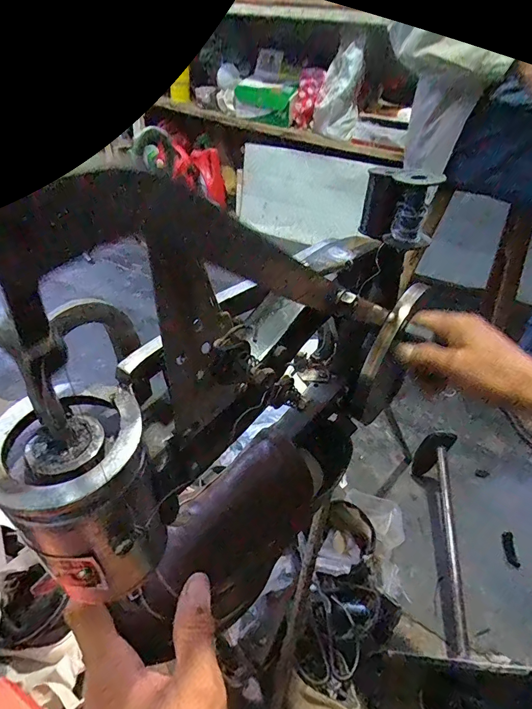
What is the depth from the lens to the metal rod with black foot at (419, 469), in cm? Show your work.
Edge pixels: (440, 432), (453, 655)
True size across the view ≈ 41.8 cm
Size in pixels = √((453 - 440)² + (655 - 432)²) = 223 px
Focal length ≈ 400 px
Depth = focal length · true size / size in pixels = 400 · 41.8 / 223 = 75.0 cm
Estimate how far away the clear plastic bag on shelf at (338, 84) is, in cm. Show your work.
Edge pixels: (354, 40), (335, 138)
True size across the view ≈ 30.8 cm
Size in pixels = √((354 - 335)² + (138 - 40)²) = 100 px
Depth = focal length · true size / size in pixels = 400 · 30.8 / 100 = 123.2 cm
